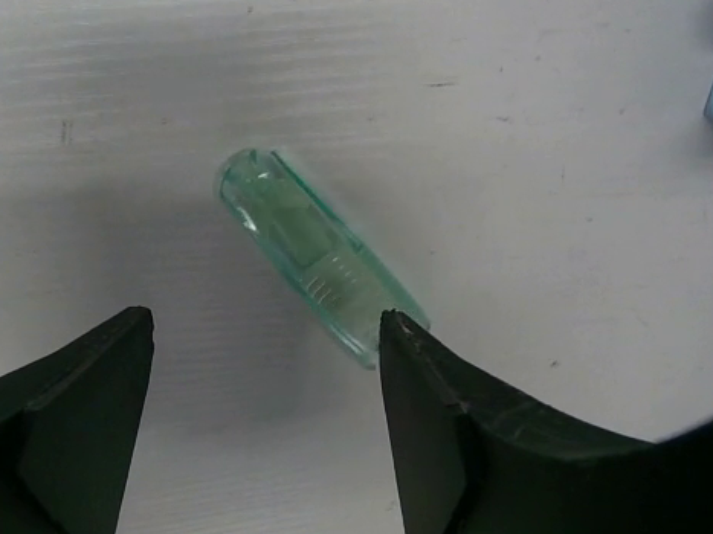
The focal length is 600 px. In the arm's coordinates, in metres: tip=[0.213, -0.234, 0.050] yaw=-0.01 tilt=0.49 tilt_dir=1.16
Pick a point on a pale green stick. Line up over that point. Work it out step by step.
Pale green stick: pixel (321, 258)
Going straight down, the gripper lands at: (243, 258)
Error right in the picture: about 0.022 m
Error up in the picture: about 0.003 m
Picture right, in the arm's axes = (cos(yaw), sin(yaw)) = (cos(-0.01), sin(-0.01)) = (1.000, -0.010)
Picture up, in the arm's axes = (-sin(yaw), cos(yaw)) = (0.010, 1.000)
Move = error right * picture right + error up * picture up = 0.022 * (1.000, -0.010) + 0.003 * (0.010, 1.000) = (0.022, 0.003) m
Goal = tip + move = (0.213, -0.234) + (0.022, 0.003) = (0.235, -0.231) m
Length of the move = sqrt(0.022^2 + 0.003^2) = 0.022 m
Already lined up (within 0.02 m)? 0.022 >= 0.02, so no
